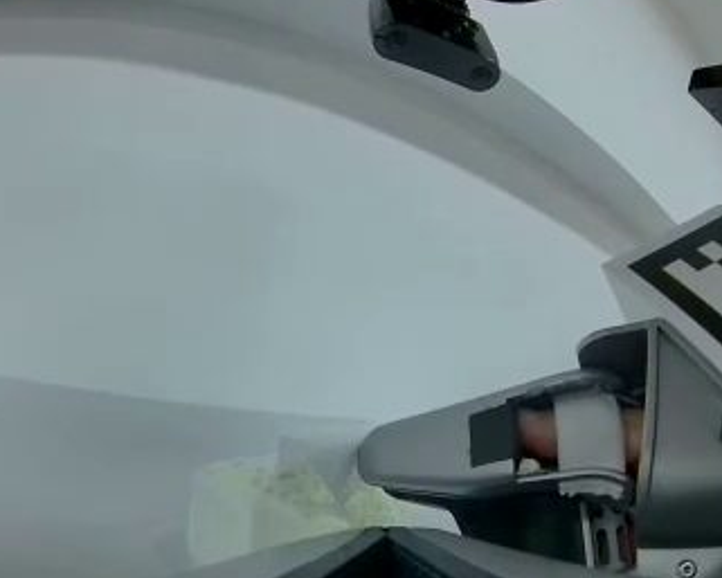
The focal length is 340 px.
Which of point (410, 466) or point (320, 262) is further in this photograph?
point (320, 262)

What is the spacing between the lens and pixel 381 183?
2.203ft

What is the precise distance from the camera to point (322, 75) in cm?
64.3

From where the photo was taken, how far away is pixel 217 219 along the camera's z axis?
1.813 feet

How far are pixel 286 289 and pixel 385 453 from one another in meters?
0.486

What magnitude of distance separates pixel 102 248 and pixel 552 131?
94.2 centimetres

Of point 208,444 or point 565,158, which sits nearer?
point 208,444

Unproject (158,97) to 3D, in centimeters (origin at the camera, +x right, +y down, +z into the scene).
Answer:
(-34.3, -34.0, 52.8)

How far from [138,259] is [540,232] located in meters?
0.886

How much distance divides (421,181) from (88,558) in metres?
0.974

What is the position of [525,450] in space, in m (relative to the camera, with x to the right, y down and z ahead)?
(0.054, 0.052, 0.095)

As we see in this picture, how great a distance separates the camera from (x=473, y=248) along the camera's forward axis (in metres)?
0.743

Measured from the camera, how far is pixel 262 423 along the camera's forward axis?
1.785ft

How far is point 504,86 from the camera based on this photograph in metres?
0.652

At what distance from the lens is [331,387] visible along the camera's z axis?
23.73 inches

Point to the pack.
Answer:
(262, 507)

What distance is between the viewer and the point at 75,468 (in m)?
0.417
